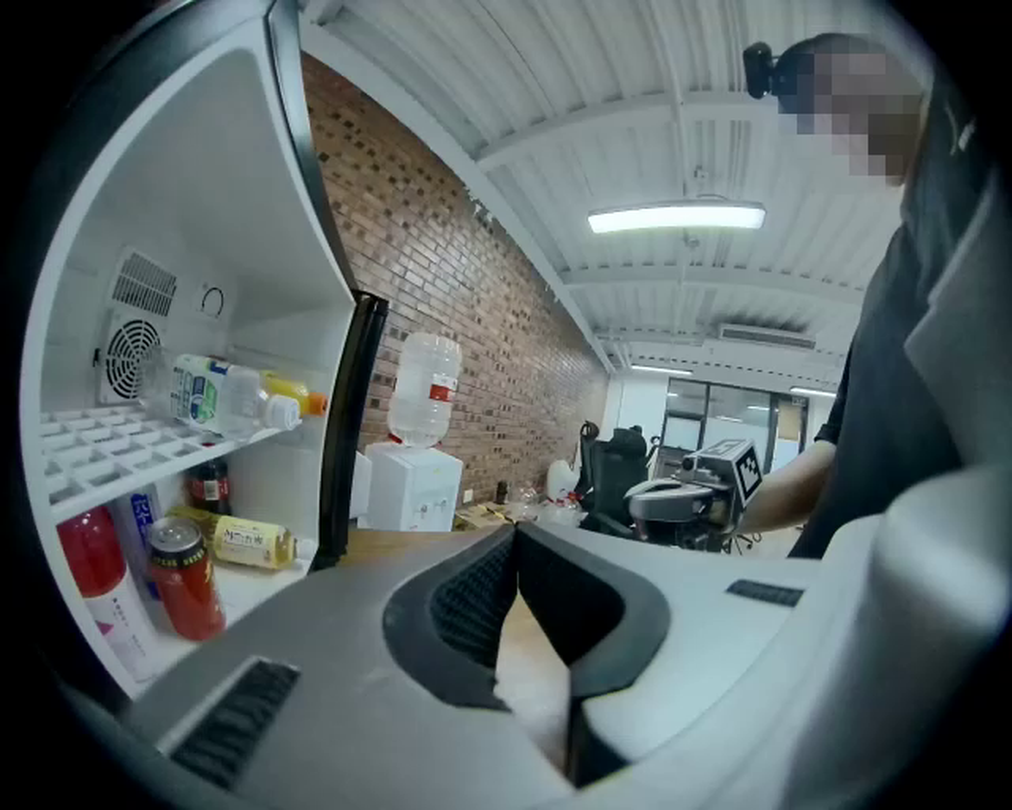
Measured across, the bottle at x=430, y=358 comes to 232 millimeters.
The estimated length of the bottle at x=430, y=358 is 442 millimeters.
